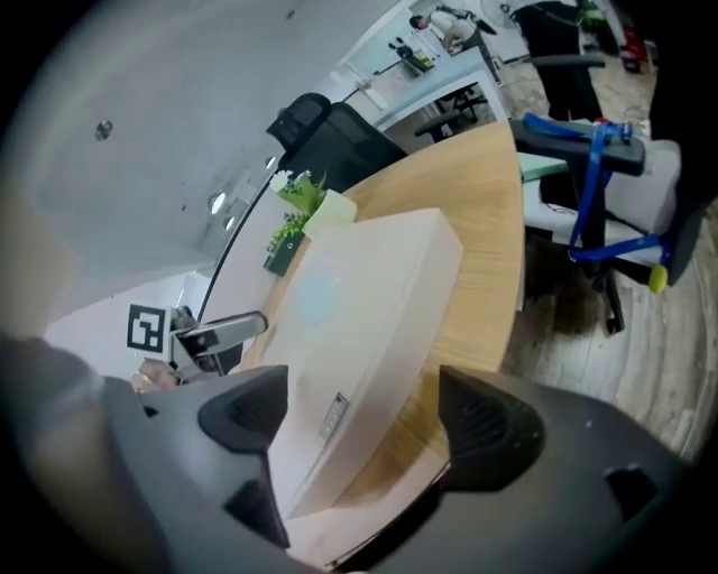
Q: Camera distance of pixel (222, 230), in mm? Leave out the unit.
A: 4385
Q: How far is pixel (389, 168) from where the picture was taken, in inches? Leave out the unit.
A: 13.1
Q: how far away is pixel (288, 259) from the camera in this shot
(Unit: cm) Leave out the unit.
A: 61.2
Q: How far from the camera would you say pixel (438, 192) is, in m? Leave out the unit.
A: 0.195
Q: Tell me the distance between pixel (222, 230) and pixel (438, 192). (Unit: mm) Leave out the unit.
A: 6257
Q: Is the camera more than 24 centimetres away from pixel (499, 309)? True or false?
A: False.
